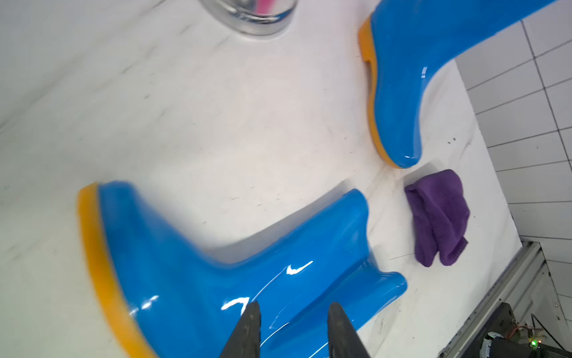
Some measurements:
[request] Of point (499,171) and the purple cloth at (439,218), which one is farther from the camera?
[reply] That would be point (499,171).
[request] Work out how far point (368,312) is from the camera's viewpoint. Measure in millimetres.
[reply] It's roughly 267 millimetres from the lens.
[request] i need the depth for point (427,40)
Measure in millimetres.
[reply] I'd estimate 276 millimetres.
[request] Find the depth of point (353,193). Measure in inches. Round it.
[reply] 12 inches, roughly.
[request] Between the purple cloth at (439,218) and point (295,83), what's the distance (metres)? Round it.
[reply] Roughly 0.28 metres.
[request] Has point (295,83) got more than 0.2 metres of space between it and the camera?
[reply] Yep.
